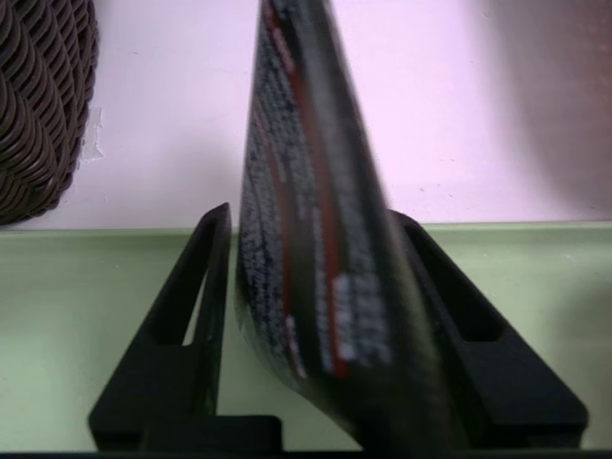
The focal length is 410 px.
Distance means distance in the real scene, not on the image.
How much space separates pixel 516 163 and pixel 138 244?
0.169 metres

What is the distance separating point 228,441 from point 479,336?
0.194 ft

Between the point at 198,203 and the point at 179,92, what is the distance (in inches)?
2.76

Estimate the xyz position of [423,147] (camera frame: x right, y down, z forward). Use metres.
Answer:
(0.053, -0.037, 0.193)

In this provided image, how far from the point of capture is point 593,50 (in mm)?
217

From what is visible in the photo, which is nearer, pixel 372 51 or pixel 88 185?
pixel 88 185

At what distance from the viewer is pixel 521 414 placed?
73 millimetres

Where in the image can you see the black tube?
[313, 211]

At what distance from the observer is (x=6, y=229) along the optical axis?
171mm

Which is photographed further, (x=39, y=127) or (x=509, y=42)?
(x=509, y=42)

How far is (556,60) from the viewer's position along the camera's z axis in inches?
8.46

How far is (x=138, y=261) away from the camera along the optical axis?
16.7 cm

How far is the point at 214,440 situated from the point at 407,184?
142 millimetres

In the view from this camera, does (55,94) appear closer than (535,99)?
Yes

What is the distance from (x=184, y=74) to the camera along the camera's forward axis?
0.710ft

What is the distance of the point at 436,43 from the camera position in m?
0.223

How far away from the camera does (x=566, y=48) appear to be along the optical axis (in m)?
0.218

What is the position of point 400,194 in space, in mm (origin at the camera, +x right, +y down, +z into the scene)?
(40, -15, 182)
